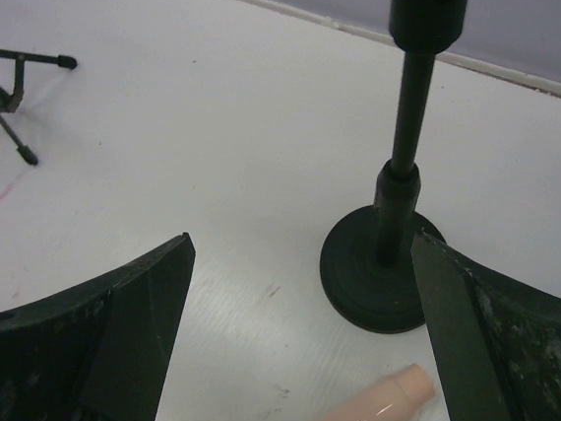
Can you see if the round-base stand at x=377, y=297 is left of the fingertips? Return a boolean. False
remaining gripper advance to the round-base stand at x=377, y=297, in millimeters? About 52 mm.
